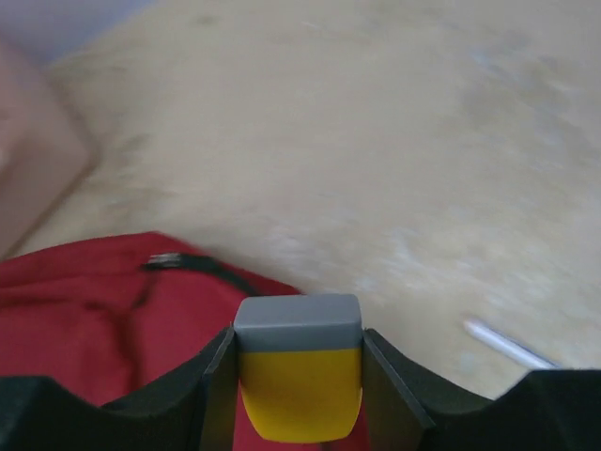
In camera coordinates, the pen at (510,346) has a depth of 296 millimeters.
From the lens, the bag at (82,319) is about 337 millimeters away.
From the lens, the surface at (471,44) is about 355 millimeters away.
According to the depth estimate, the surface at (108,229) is 472 millimeters from the camera.
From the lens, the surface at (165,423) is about 61 millimeters away.
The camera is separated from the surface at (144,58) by 503 millimeters.
